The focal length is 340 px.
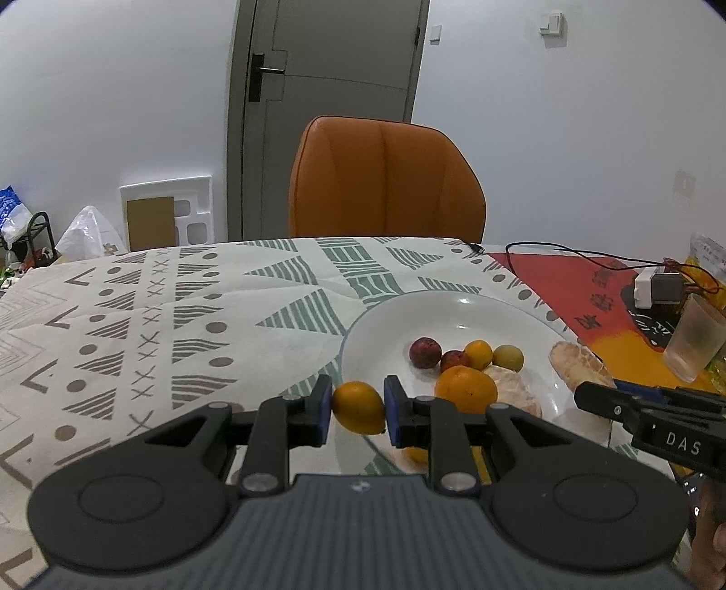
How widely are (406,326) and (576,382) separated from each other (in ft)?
0.473

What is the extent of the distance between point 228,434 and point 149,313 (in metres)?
0.253

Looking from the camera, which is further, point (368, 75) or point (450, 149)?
point (368, 75)

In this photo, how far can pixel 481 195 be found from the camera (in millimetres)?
753

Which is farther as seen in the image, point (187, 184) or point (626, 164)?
point (187, 184)

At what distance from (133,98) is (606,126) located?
1.782 m

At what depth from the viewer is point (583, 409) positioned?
173 mm

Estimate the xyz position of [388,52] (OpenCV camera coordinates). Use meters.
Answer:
(0.136, -1.220, 1.312)

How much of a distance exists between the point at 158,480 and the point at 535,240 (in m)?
1.134

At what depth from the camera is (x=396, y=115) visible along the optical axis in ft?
4.978

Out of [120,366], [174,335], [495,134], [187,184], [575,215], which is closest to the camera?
[120,366]

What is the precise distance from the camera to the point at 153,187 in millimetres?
1285

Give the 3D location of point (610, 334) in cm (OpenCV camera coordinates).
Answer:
(34.1, 4.3, 36.6)

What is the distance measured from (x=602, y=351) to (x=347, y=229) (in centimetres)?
51.7

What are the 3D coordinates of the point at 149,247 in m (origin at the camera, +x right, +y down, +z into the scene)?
(-1.013, -0.270, 1.381)

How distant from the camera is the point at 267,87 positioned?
1253 millimetres

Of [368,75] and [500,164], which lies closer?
[500,164]

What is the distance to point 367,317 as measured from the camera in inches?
10.15

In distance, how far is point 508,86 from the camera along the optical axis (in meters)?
0.926

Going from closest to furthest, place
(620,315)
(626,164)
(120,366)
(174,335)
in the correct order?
(120,366), (174,335), (620,315), (626,164)

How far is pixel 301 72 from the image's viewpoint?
4.127 feet

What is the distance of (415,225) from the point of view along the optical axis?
30.57 inches

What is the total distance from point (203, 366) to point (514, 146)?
3.778 feet
